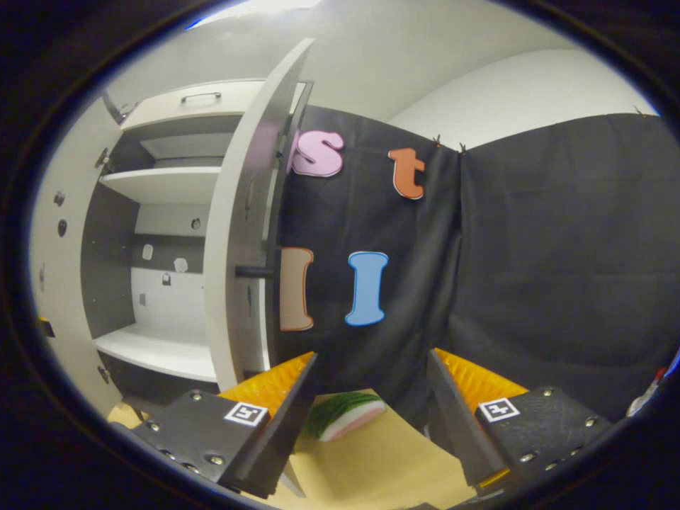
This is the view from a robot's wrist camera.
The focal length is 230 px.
1. From the black cloth wall near (554, 269), how far is the spot at (294, 353), in mm?
1003 millimetres.
2. From the camera, how far is the black cloth wall near (554, 269), in mm?
532 millimetres.
3. Is the spot at (458, 276) at less than 1600 millimetres from the camera? Write 1 for yes and 0 for no.
1
4. How far is the spot at (426, 350) from the spot at (520, 377), in mm?
463 millimetres.
5. Report the depth value at the spot at (294, 353). [mm]
733 millimetres.
6. the spot at (426, 350) or the spot at (469, 417) nearer to camera
The spot at (469, 417).
